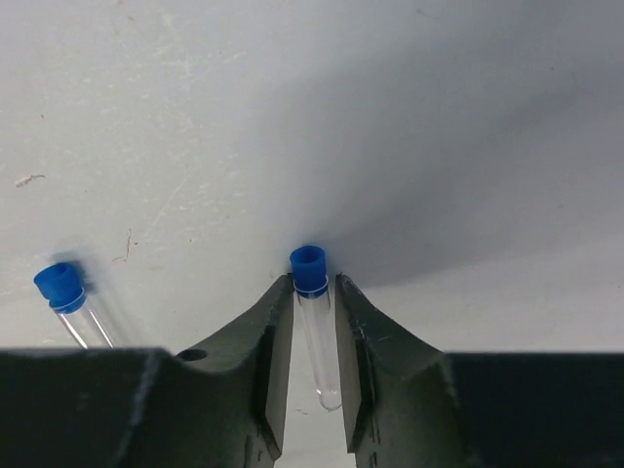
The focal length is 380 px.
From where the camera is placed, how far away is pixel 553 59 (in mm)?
110

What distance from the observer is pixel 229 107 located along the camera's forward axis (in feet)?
0.388

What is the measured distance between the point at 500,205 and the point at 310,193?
68 mm

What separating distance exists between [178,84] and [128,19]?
2.1 centimetres

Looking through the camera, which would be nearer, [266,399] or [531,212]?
[266,399]

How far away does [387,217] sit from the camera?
138 mm

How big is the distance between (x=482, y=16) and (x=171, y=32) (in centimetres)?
8.7

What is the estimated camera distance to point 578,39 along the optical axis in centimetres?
10.7

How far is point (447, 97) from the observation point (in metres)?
0.116

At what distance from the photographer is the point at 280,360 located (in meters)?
0.091

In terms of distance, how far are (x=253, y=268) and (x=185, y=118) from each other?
0.061m

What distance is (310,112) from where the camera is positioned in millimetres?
119

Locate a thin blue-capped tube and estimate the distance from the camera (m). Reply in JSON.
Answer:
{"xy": [314, 323], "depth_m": 0.163}

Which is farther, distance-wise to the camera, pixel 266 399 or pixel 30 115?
pixel 30 115

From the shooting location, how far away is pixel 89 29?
0.107 meters

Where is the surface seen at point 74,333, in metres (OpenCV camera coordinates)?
(-0.107, 0.043, 0.167)

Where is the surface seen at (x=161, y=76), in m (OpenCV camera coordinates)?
(-0.047, -0.048, 0.114)

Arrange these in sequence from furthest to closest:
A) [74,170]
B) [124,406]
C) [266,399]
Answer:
[74,170] → [266,399] → [124,406]
